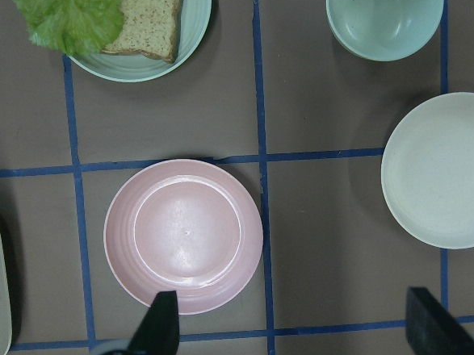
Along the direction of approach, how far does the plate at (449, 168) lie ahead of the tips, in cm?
34.1cm from the fingertips.
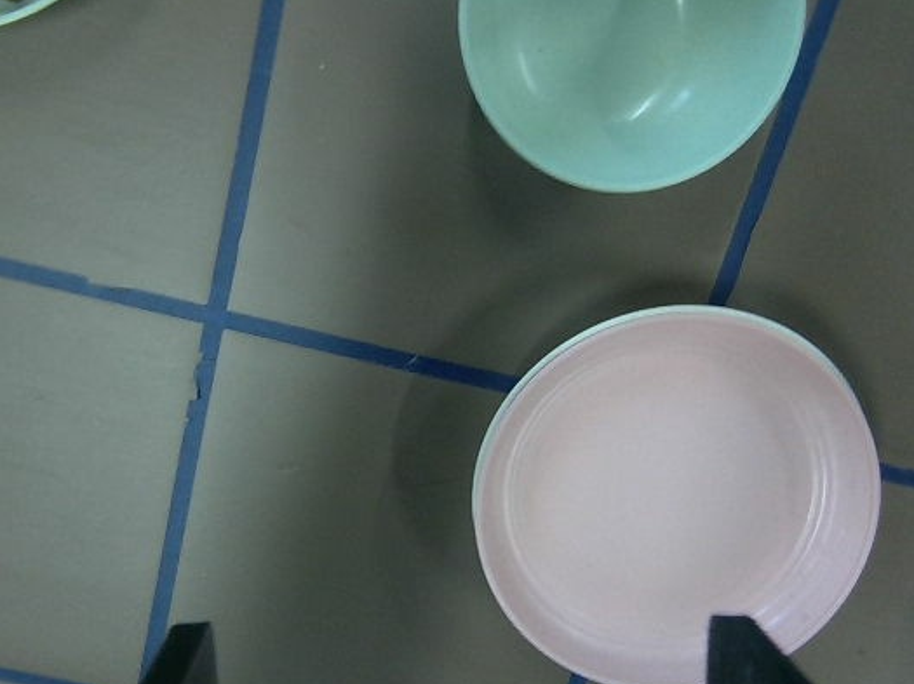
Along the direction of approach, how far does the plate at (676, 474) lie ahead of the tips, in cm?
26.2cm from the fingertips.
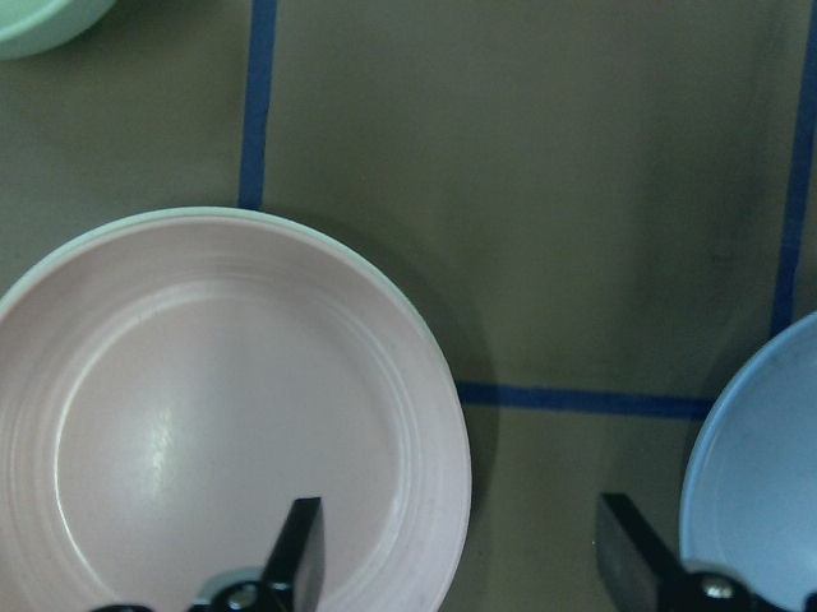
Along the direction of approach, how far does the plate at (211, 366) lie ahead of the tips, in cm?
9.4cm from the fingertips.
